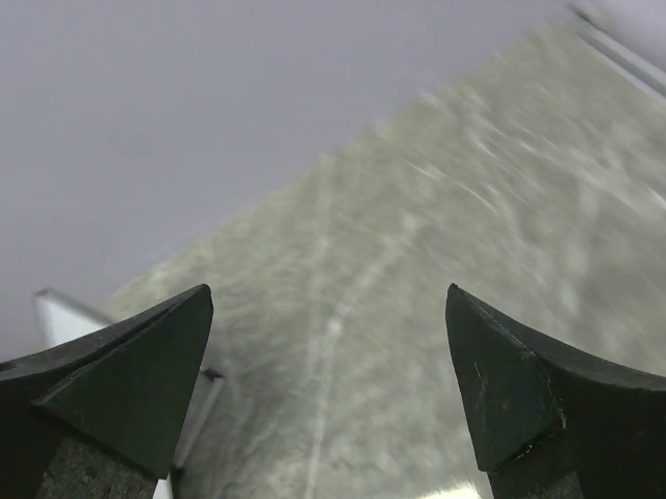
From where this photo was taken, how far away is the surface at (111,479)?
Its depth is about 3.4 inches.
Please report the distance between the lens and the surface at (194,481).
Its depth is about 16.7 inches.
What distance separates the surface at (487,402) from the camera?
About 4.2 inches from the camera.
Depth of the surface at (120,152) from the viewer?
It's roughly 20.9 inches from the lens.
